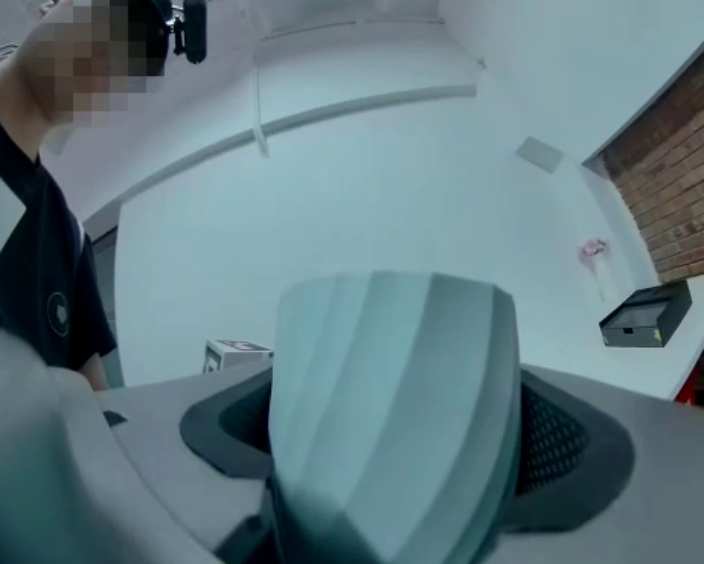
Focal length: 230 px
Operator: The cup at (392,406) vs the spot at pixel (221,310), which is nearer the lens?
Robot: The cup at (392,406).
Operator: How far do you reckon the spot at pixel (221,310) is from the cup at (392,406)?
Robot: Around 94.7 cm.
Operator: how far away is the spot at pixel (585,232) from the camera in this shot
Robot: Around 70.9 cm.
